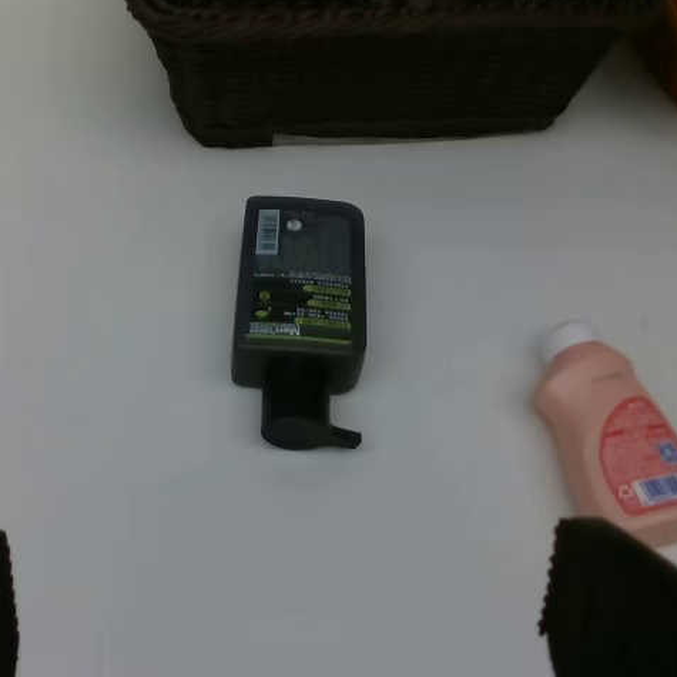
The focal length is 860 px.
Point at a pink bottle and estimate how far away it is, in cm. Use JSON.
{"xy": [630, 471], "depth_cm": 37.6}
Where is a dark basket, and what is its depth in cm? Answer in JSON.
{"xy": [264, 64], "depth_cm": 46.9}
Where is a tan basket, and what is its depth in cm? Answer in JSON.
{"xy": [672, 46], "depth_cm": 55.6}
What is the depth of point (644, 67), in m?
0.597
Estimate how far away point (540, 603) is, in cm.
37.7
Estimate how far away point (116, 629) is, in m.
0.359
